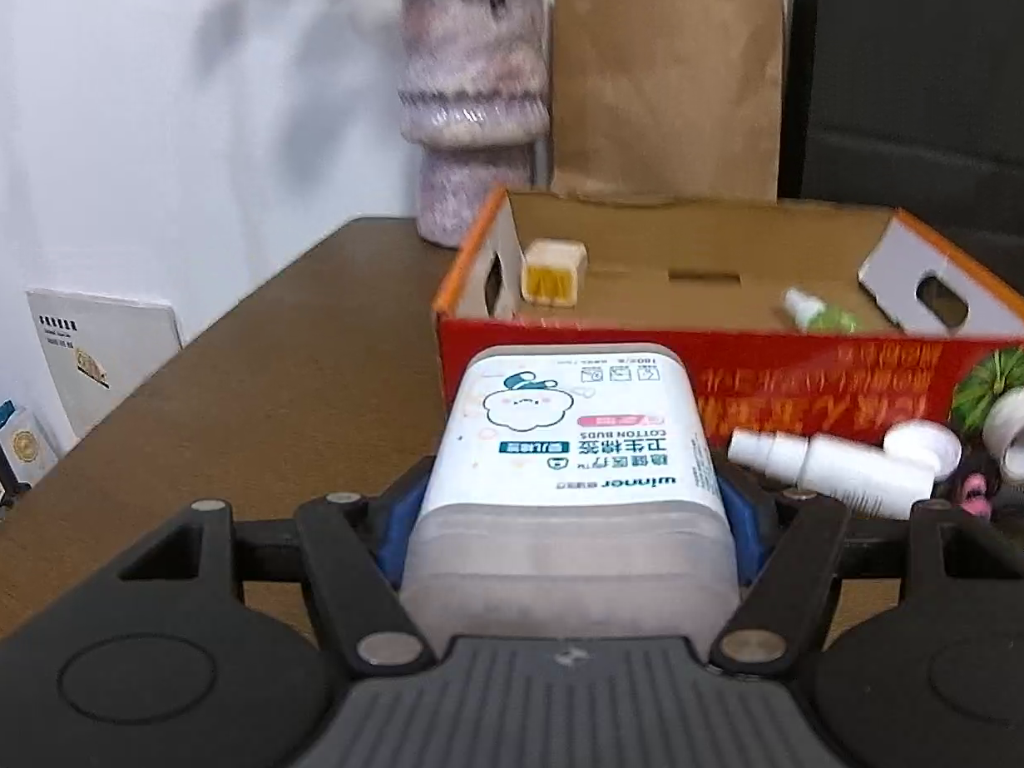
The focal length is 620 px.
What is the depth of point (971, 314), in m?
0.346
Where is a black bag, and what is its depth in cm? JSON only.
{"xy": [927, 92], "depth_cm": 43.1}
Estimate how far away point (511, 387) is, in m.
0.141
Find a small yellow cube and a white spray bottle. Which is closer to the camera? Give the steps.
Small yellow cube: pixel (553, 271), depth ≈ 42.9 cm
White spray bottle: pixel (836, 467), depth ≈ 24.9 cm
Comparison: 24.9 < 42.9
Closer to the camera: white spray bottle
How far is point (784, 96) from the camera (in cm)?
52.8
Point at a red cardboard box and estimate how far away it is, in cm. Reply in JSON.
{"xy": [744, 384], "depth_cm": 27.4}
